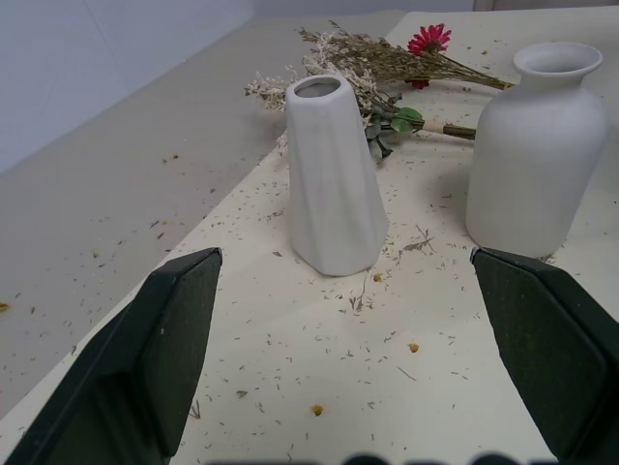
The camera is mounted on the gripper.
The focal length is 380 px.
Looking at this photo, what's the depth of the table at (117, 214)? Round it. 16 in
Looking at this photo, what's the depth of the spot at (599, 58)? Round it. 8 in
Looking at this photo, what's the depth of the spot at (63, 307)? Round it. 13 in
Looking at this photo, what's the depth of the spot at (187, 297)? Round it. 3 in
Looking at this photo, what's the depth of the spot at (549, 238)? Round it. 11 in
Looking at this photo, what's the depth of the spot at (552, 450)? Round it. 3 in
